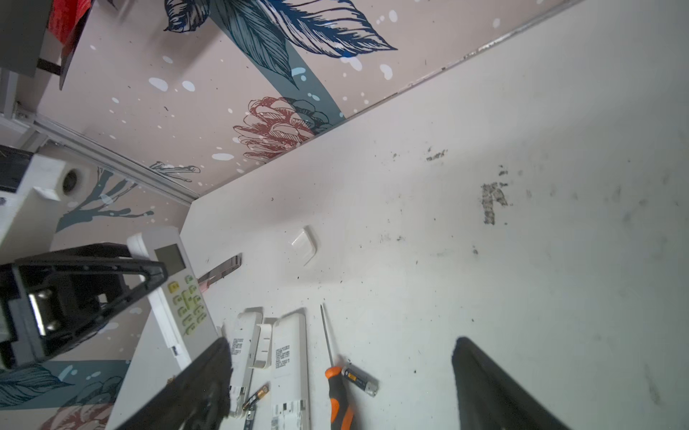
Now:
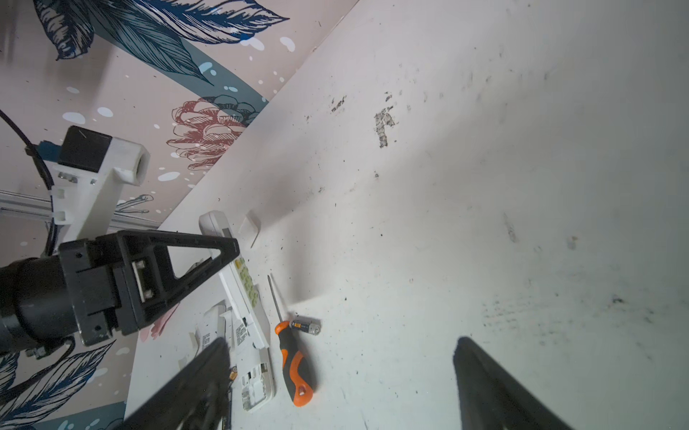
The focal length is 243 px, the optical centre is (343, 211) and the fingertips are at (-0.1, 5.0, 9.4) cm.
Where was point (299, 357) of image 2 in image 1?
[350, 415]
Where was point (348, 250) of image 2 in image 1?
[427, 319]
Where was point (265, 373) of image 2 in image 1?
[303, 411]
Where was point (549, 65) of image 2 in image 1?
out of view
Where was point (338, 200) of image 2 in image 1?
[421, 259]
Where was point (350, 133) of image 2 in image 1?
[447, 192]
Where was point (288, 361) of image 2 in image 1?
[340, 416]
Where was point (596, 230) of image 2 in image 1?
out of view
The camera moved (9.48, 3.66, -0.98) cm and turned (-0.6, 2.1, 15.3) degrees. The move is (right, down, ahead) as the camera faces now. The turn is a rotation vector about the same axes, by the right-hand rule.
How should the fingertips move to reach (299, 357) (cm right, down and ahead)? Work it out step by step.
Same point in image 1: (350, 415)
Lens distortion: small
Corrected for the turn = (350, 415) rotated by (0.6, -2.1, -15.3) degrees = (394, 402)
Parallax in x = 394 - 299 = 95 px
Pixels from centre = 394 - 343 = 51 px
Depth = (focal length · move right - pixels from centre · move ahead) / parallax = (243 · 9.48 - 51 · (-0.98)) / 95 = (2303.64 - (-49.98)) / 95 = 2353.62 / 95 = 24.8 cm
Right of the camera ≈ -4.5 cm
Down from the camera ≈ 14.1 cm
Offset = (right, down, depth) - fingertips = (-4.5, 14.1, 24.8) - (-0.1, 5.0, 9.4) = (-4.4, 9.1, 15.4) cm
Between the fingers? no
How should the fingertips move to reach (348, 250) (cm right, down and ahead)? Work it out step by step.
Same point in image 1: (427, 319)
Lens distortion: small
Corrected for the turn = (427, 319) rotated by (0.6, -2.1, -15.3) degrees = (442, 290)
Parallax in x = 442 - 348 = 94 px
Pixels from centre = 442 - 343 = 99 px
Depth = (focal length · move right - pixels from centre · move ahead) / parallax = (243 · 9.48 - 99 · (-0.98)) / 94 = (2303.64 - (-97.02)) / 94 = 2400.66 / 94 = 25.5 cm
Right of the camera ≈ 0.6 cm
Down from the camera ≈ 3.8 cm
Offset = (right, down, depth) - fingertips = (0.6, 3.8, 25.5) - (-0.1, 5.0, 9.4) = (0.7, -1.2, 16.1) cm
Between the fingers? no
